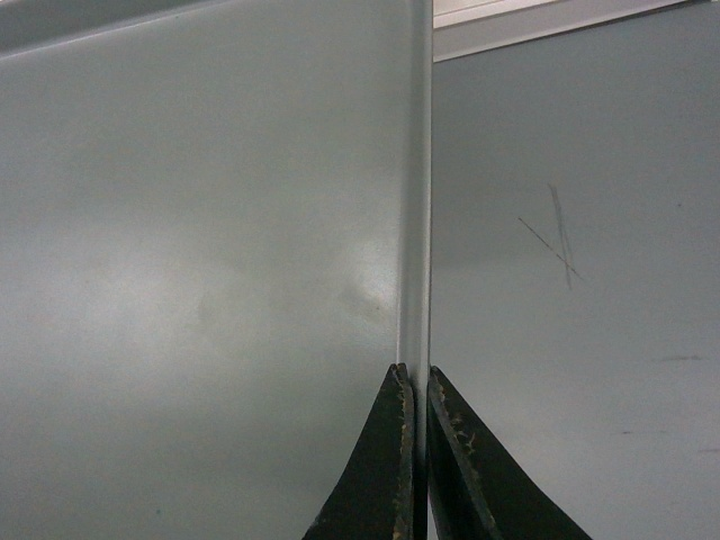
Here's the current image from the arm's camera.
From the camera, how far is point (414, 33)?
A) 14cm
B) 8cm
A
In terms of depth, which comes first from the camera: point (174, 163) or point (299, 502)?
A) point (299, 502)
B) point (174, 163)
A
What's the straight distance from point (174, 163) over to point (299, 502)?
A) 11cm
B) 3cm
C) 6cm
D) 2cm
A
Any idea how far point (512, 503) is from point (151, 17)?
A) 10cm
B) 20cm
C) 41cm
B
